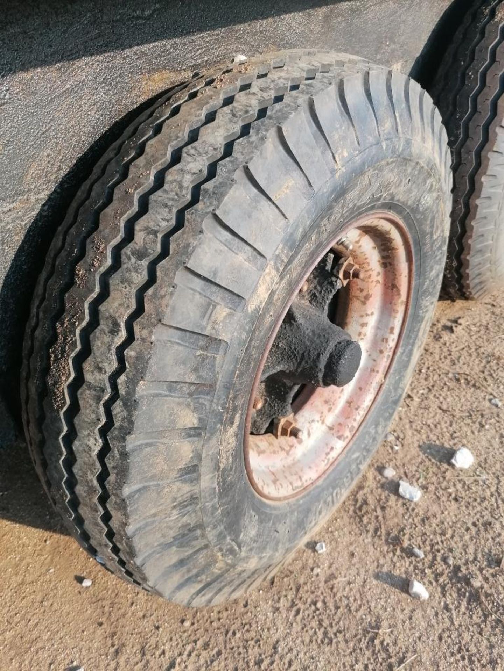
Is the gap between the camera and the worn tire @ column 211, row 309 smaller than 1.8 feet? Return a boolean.
false

I'm wondering how far the worn tire @ column 211, row 309 is from the point at column 399, row 265. I need it in feet.
Straight line: 1.8 feet.

what is distance between the point at column 67, row 46 and the point at column 440, row 513
I need it in feet.
About 3.7 feet.

